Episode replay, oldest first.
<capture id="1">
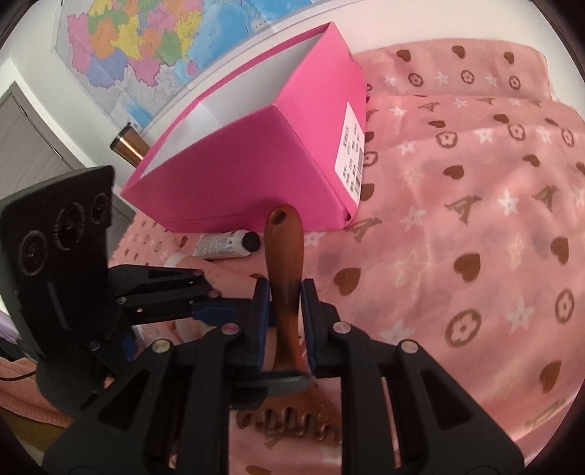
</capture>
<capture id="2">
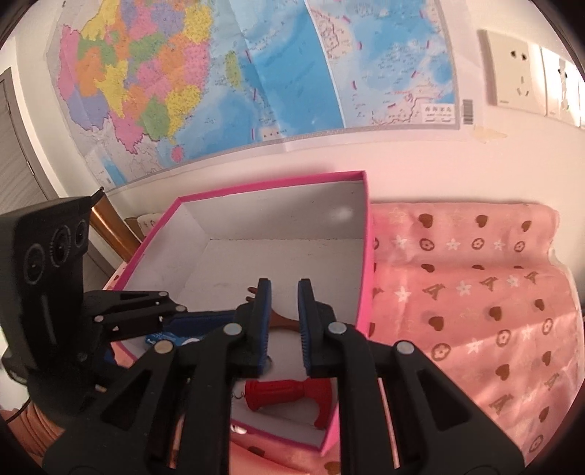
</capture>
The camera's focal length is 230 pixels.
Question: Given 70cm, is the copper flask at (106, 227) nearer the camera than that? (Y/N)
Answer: Y

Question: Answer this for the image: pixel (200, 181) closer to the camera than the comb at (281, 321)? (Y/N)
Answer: N

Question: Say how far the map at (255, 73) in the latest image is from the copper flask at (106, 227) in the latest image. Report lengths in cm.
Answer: 45.9cm

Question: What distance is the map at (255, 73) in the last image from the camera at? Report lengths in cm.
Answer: 20.6cm

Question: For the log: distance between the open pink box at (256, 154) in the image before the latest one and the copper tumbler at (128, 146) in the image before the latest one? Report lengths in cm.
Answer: 53.2cm

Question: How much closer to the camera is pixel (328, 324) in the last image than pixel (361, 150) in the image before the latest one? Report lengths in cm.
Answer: 9.6cm

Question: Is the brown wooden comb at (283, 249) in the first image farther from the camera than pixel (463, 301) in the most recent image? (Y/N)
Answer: N

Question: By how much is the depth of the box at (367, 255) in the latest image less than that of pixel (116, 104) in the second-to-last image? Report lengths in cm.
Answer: 34.5cm

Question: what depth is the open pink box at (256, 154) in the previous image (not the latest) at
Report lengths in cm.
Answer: 11.6cm

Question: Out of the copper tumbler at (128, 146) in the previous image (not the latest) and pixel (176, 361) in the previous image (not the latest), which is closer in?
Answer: Pixel (176, 361) in the previous image (not the latest)

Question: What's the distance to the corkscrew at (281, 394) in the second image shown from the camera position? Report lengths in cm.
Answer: 16.5cm

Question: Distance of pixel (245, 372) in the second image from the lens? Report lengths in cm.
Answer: 6.6cm

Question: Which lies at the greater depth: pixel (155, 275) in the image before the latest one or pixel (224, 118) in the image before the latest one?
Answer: Pixel (224, 118) in the image before the latest one

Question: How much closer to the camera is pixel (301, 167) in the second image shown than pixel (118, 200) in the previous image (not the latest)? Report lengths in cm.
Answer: 93.0cm

